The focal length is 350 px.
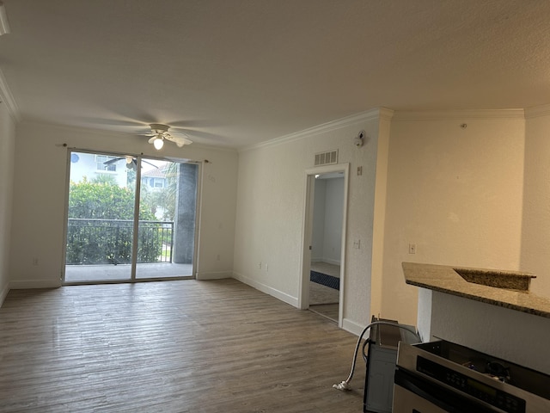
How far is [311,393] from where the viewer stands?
109 inches

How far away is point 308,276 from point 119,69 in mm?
3600

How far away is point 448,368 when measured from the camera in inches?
57.1

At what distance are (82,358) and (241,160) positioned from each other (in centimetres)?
472

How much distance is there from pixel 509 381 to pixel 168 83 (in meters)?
3.38

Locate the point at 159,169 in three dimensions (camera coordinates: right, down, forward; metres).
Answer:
(-2.18, -0.69, 6.63)

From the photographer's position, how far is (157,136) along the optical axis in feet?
16.9

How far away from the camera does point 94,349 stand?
338cm

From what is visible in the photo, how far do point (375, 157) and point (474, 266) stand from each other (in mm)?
1590

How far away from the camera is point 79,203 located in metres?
5.99

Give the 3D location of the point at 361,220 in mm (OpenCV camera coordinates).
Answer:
(1018, 167, 4133)

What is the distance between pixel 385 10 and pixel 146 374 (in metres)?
3.19

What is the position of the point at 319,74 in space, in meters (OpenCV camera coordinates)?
(0.38, -1.13, 3.00)

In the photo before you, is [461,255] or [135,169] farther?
[135,169]

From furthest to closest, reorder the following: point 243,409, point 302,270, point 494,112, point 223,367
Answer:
point 302,270
point 494,112
point 223,367
point 243,409

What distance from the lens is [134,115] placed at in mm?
4711

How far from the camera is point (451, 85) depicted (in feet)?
10.2

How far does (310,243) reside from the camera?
516cm

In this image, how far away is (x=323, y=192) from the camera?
10.2m

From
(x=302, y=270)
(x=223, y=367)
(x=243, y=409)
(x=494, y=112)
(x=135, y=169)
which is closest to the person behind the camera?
(x=243, y=409)

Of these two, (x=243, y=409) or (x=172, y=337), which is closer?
(x=243, y=409)

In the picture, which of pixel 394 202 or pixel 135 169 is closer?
pixel 394 202

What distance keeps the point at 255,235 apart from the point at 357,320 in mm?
2835
